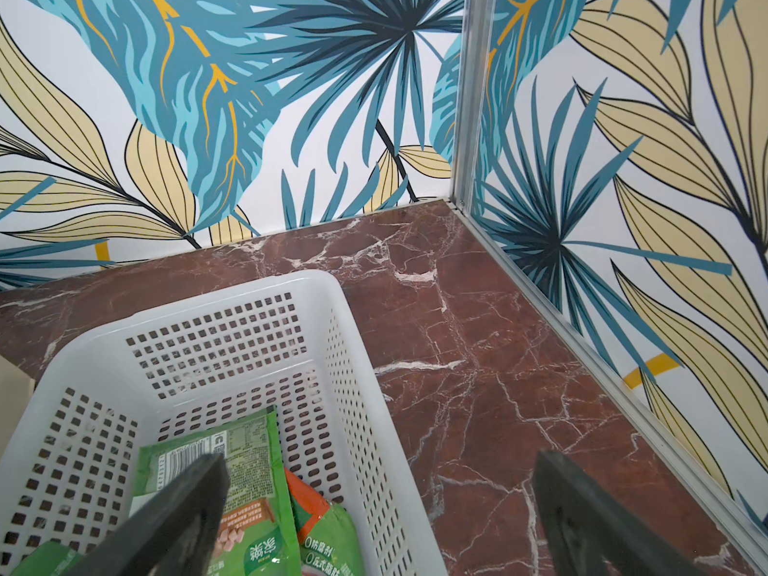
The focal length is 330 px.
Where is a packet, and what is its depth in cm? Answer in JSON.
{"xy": [332, 556], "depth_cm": 25.3}
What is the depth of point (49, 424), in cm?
26.0
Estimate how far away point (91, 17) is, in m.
0.42
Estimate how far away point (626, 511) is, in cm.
6.9
